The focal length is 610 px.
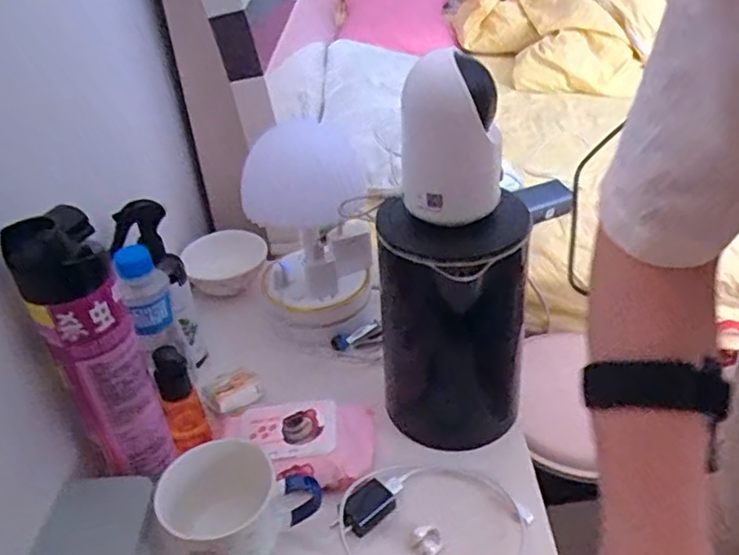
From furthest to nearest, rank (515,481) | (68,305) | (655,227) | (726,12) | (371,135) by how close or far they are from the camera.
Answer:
(371,135), (515,481), (68,305), (655,227), (726,12)

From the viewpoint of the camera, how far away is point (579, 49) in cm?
150.9

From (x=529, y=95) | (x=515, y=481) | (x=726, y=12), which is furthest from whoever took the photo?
(x=529, y=95)

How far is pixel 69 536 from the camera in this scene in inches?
19.82

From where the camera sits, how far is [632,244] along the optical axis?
12.49 inches

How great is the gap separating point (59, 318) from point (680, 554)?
16.28 inches

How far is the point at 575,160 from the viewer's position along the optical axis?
1170mm

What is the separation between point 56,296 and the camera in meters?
0.432

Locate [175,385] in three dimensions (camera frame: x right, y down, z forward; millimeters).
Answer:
(-183, 102, 581)

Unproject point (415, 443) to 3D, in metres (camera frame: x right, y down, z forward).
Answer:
(0.046, 0.164, 0.607)

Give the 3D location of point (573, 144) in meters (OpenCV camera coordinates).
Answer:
(0.423, -0.274, 1.271)

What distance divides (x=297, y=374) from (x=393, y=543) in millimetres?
224

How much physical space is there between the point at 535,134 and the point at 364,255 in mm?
717

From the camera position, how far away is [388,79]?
4.378ft

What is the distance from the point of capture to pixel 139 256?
1.807 feet

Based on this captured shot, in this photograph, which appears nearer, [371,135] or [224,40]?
[224,40]

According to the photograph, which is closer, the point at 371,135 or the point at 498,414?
the point at 498,414

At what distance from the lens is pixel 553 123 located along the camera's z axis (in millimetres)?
1346

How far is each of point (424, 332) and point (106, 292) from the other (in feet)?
0.978

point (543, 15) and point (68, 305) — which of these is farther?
point (543, 15)

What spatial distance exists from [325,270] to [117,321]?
1.006 feet

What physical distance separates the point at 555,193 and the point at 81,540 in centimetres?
83.1

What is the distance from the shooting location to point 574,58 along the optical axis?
1514 millimetres
